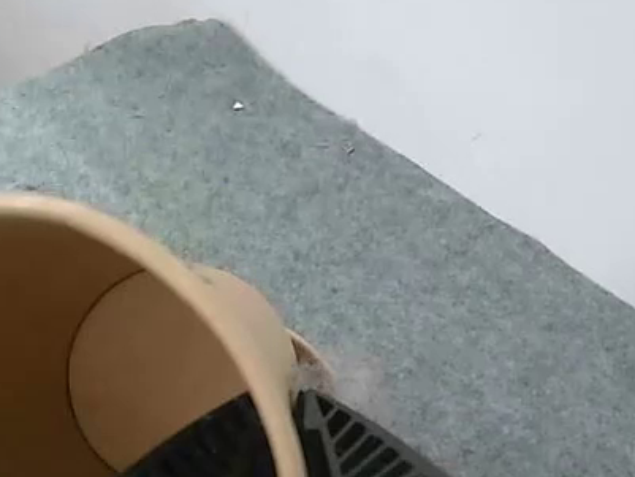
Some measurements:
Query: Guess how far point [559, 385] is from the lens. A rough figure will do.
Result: around 0.39 metres
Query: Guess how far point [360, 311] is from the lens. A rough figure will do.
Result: around 0.41 metres
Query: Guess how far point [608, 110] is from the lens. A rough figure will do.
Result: around 0.38 metres
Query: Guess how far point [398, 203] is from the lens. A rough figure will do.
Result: around 0.47 metres
